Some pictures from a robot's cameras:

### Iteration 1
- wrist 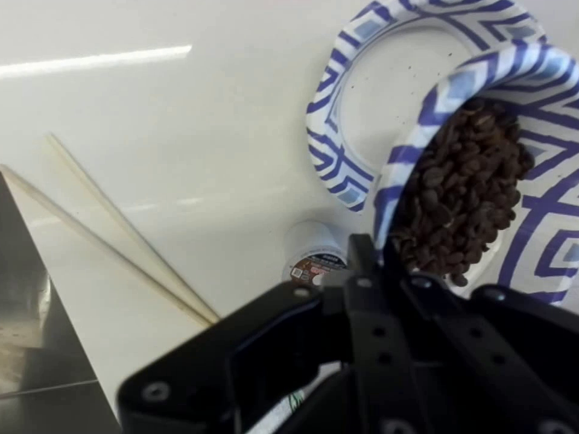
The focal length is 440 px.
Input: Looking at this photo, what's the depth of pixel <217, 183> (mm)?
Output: 304 millimetres.
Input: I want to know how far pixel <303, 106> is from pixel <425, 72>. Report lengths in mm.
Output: 81 millimetres.
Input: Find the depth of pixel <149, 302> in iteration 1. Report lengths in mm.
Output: 345 millimetres.
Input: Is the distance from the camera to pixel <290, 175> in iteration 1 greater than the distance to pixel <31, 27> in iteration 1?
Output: Yes.

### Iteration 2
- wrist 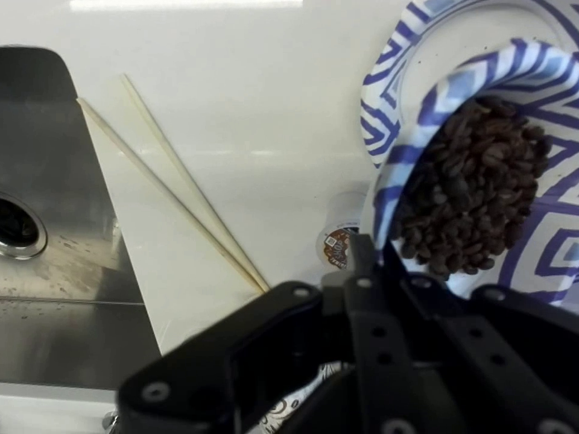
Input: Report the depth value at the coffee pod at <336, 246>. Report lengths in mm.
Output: 301 millimetres.
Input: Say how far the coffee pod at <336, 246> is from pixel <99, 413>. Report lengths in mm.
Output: 232 millimetres.
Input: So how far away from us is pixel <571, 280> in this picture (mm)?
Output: 200 millimetres.

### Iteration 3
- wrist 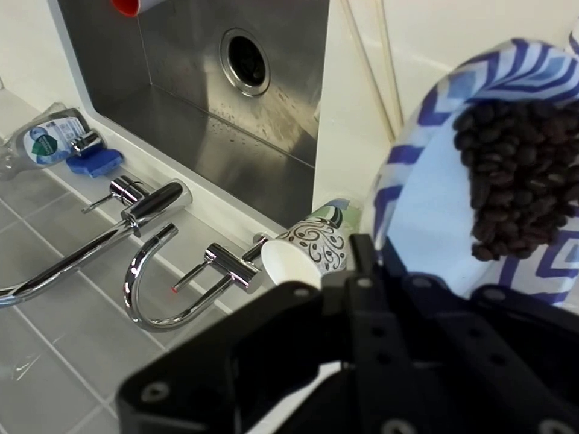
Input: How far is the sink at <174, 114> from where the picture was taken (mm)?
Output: 932 millimetres.

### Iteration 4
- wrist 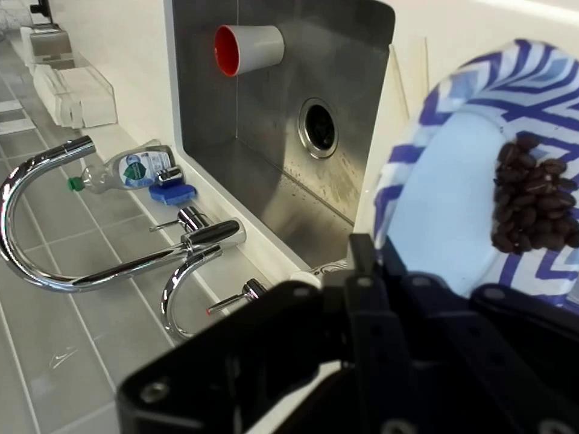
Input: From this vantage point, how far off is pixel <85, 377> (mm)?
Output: 655 millimetres.
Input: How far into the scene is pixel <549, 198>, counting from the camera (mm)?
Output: 194 millimetres.
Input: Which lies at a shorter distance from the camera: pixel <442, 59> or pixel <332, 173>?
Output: Pixel <442, 59>.
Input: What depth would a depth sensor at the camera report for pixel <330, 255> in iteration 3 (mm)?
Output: 455 millimetres.
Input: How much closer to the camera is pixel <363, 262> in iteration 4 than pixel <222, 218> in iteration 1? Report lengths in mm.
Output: 175 millimetres.
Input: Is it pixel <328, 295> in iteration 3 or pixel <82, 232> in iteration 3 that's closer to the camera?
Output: Pixel <328, 295> in iteration 3.
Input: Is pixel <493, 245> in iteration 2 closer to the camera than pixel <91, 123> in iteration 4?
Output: Yes.
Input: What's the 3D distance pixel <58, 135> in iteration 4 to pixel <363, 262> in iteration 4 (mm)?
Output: 1295 millimetres.
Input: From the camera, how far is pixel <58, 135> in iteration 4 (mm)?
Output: 1226 millimetres.
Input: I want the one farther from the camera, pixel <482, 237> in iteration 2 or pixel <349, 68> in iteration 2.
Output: Pixel <349, 68> in iteration 2.
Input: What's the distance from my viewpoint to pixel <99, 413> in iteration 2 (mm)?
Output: 79 millimetres.
